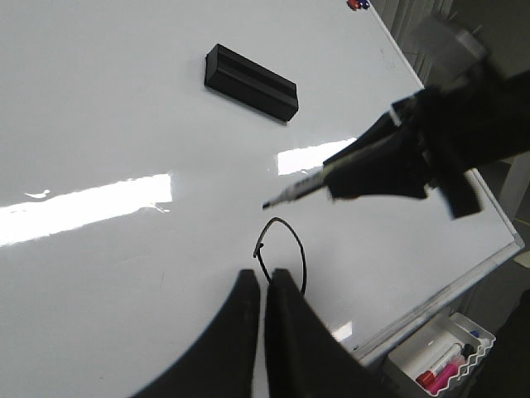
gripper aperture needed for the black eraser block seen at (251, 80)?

5.3 cm

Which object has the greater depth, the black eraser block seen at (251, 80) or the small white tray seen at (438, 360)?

the small white tray

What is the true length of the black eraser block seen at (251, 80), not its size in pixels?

12.6 cm

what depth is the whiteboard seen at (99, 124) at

36.1 cm

